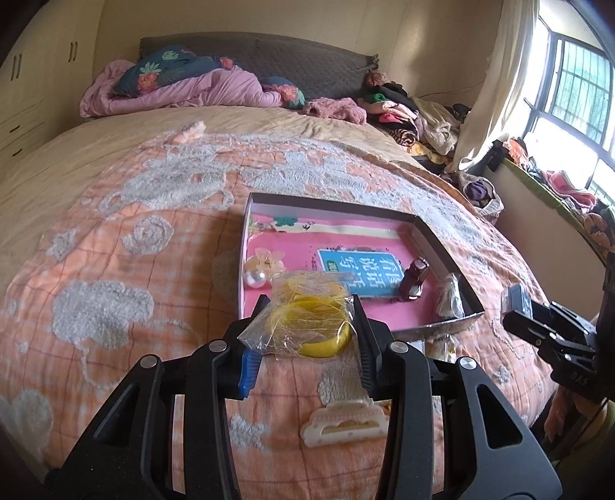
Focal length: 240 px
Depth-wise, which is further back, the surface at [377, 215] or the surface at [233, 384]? The surface at [377, 215]
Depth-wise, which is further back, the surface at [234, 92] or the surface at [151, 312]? The surface at [234, 92]
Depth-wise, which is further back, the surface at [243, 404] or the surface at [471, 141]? The surface at [471, 141]
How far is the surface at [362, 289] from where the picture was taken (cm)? 27.7cm
